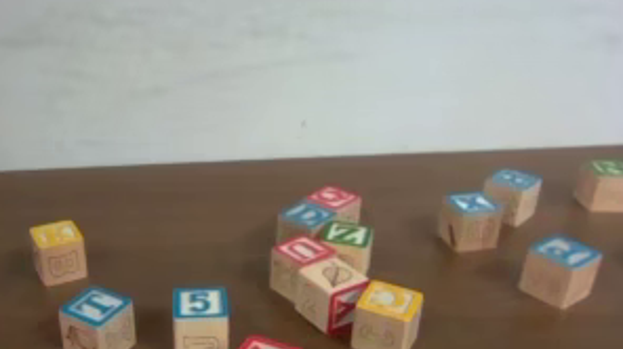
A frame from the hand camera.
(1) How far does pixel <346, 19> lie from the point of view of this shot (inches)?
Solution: 23.7 inches
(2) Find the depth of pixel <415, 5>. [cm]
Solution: 60.9 centimeters
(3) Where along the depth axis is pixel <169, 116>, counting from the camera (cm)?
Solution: 60.1 centimeters
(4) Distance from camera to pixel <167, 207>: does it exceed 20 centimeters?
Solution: yep
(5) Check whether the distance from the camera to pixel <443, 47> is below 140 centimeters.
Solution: yep
